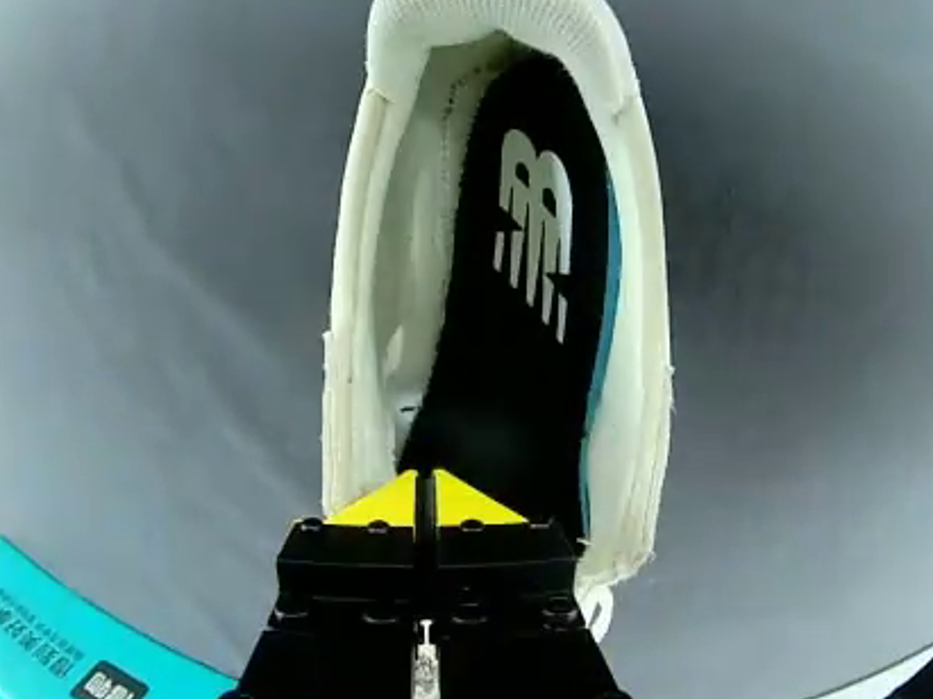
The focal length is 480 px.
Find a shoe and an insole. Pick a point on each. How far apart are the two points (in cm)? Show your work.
Shoe: pixel (500, 284), depth ≈ 13.9 cm
Insole: pixel (505, 420), depth ≈ 13.5 cm
Difference in the image plane ≈ 4.0 cm
Depth difference = 13.9 - 13.5 = 0.4 cm
Total distance = √(difference in the image plane² + depth difference²) = √(4.0² + 0.4²) = 4.0 cm
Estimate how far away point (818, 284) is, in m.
0.16
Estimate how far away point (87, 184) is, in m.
0.22
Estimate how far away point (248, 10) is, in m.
0.19
